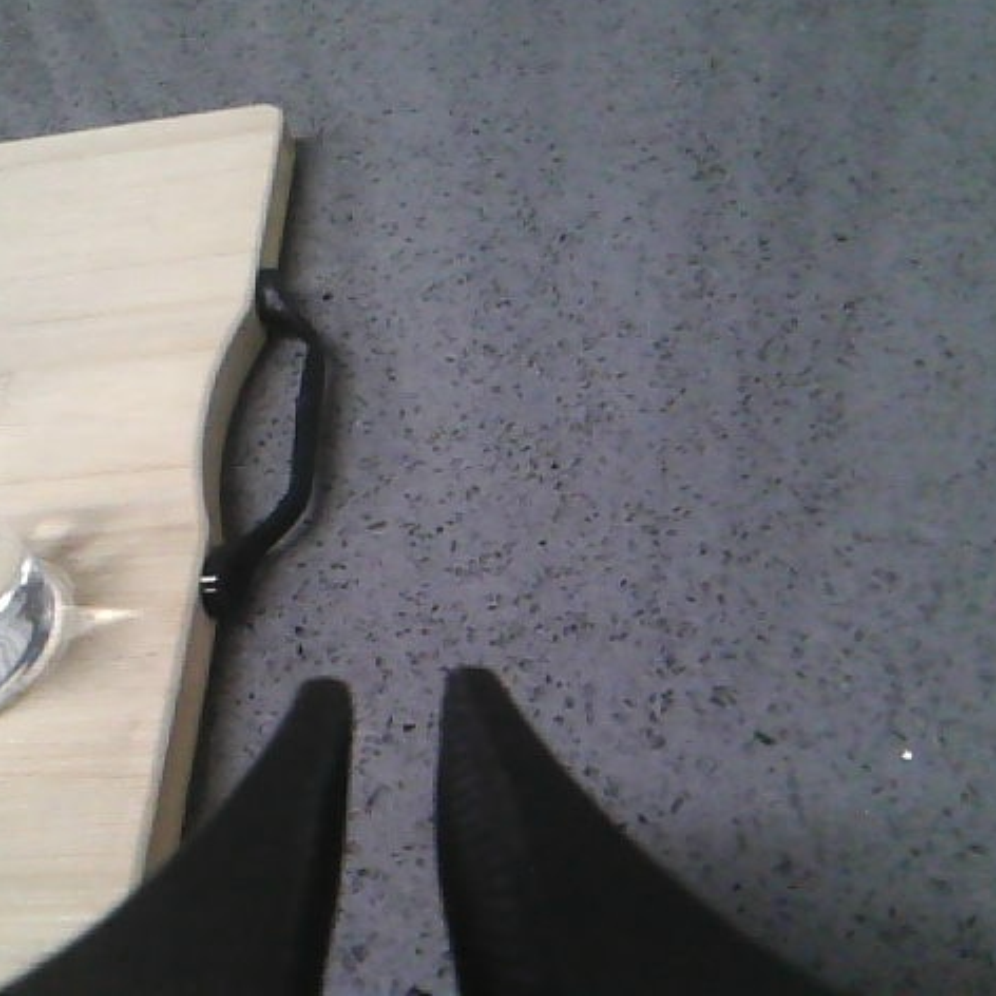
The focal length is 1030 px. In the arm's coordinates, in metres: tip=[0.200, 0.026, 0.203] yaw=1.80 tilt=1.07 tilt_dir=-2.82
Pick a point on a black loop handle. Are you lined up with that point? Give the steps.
Black loop handle: at (233, 562)
Where the gripper would land, going straight down: (507, 971)
Gap right in the image ≈ -0.053 m
Gap up in the image ≈ 0.088 m
Image right, in the arm's axes = (cos(yaw), sin(yaw)) = (cos(1.80), sin(1.80)) = (-0.227, 0.974)
Image up, in the arm's axes = (-sin(yaw), cos(yaw)) = (-0.974, -0.227)
Move = gap right * image right + gap up * image up = -0.053 * (-0.227, 0.974) + 0.088 * (-0.974, -0.227) = (-0.074, -0.072) m
New position = tip + move = (0.200, 0.026) + (-0.074, -0.072) = (0.126, -0.046) m
Length of the move = sqrt((-0.074)^2 + (-0.072)^2) = 0.103 m
Lined up (within 0.02 m)? 0.103 >= 0.02, so no
